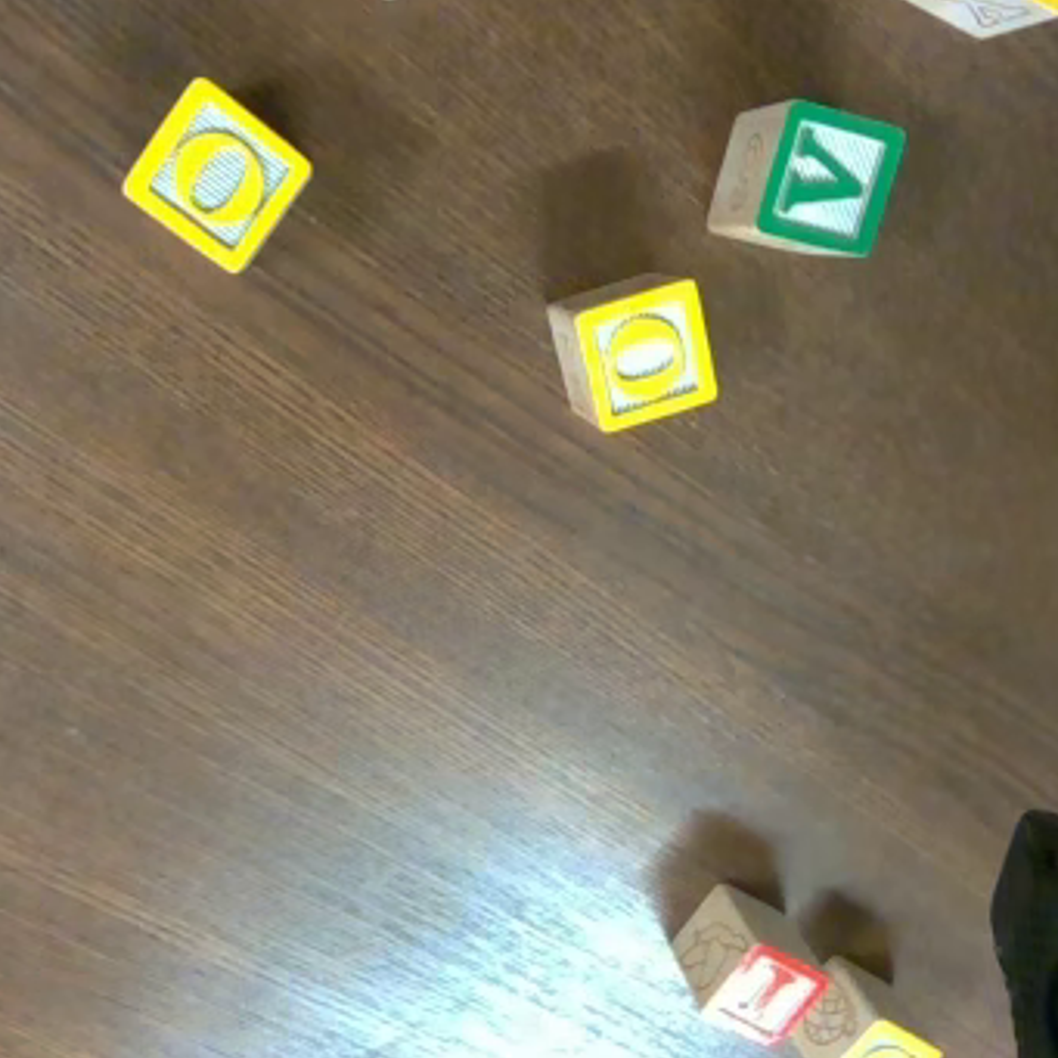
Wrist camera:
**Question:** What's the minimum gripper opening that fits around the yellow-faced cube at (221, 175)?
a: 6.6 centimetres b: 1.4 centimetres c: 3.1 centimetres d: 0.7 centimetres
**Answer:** c

